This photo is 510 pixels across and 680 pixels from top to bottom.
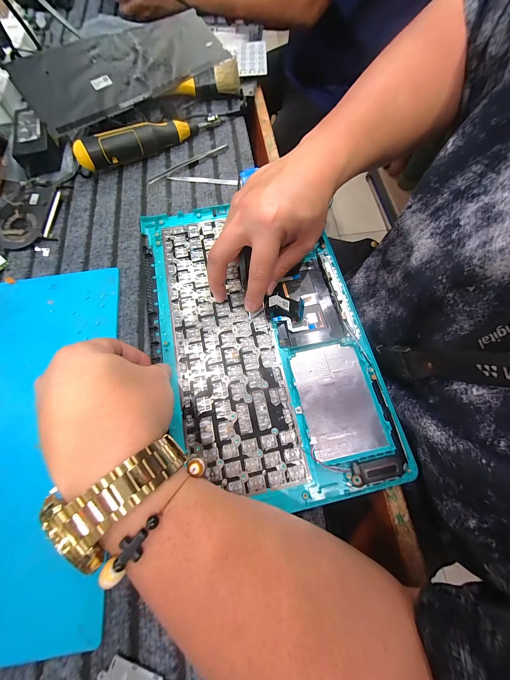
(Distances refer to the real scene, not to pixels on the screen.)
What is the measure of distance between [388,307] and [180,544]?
28.3 centimetres

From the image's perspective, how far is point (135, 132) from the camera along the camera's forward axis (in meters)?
0.337

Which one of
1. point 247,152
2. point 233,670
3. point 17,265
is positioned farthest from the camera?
point 247,152

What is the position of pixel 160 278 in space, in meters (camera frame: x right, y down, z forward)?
(-0.115, -0.075, 0.295)

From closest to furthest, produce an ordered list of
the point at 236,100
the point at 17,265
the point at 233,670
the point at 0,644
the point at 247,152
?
the point at 233,670 → the point at 0,644 → the point at 17,265 → the point at 247,152 → the point at 236,100

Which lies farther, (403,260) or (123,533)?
(403,260)

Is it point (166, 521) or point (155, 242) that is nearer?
point (166, 521)

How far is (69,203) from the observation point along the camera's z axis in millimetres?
343

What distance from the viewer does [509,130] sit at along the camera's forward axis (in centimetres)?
18.4

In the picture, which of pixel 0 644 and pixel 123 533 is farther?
pixel 0 644

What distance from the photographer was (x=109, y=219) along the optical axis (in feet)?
1.086

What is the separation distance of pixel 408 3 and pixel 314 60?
23.0 centimetres

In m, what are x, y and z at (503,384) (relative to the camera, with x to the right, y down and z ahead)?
(0.169, 0.031, 0.165)

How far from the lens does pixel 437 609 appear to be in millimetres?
146

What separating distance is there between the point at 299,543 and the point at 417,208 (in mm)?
316

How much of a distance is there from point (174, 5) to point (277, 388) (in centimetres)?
79.2

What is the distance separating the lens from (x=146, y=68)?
1.273 ft

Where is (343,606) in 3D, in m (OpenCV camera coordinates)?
(0.047, 0.143, 0.130)

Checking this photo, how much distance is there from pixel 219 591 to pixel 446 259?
27.1cm

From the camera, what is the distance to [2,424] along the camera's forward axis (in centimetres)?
24.2

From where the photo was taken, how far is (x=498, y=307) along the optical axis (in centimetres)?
18.0

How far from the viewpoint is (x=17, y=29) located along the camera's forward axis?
444 millimetres

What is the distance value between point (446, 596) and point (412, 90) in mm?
413
